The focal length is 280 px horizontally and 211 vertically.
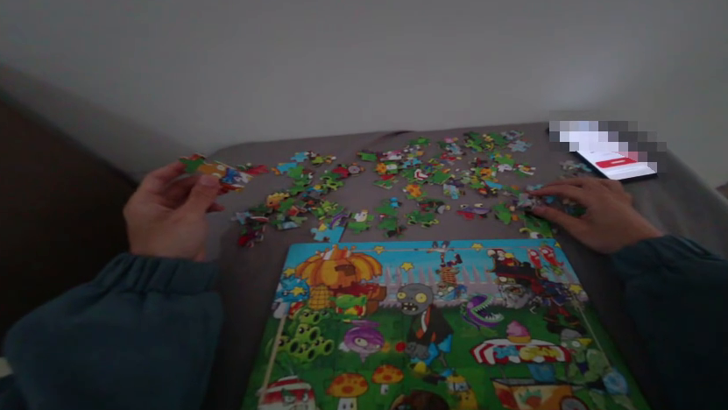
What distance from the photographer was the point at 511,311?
0.820ft

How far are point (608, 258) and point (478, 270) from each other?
12.4cm

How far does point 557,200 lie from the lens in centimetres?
33.3

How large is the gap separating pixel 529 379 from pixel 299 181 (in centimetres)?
36.9

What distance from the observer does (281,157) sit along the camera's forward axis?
0.446 m

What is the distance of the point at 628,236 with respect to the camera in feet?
0.783

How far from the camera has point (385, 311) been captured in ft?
0.868

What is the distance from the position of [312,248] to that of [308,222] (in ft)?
0.151

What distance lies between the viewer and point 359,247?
1.058 ft

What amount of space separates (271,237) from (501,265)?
0.858 ft

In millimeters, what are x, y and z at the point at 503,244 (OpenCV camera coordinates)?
(157, 59, 303)

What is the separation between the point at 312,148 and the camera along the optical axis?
1.517ft

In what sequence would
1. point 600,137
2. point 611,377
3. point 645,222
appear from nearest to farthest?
1. point 611,377
2. point 645,222
3. point 600,137

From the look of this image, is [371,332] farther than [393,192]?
No

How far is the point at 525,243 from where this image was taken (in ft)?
0.981

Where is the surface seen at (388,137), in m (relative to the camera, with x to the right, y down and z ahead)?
(0.040, -0.149, 0.457)

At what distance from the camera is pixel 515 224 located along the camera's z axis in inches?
12.61

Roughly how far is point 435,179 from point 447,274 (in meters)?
0.172

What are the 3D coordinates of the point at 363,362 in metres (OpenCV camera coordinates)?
(0.000, 0.174, 0.237)

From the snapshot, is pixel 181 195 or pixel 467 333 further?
pixel 181 195

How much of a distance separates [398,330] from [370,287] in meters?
0.057

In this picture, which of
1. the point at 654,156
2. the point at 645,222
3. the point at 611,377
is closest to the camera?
the point at 611,377
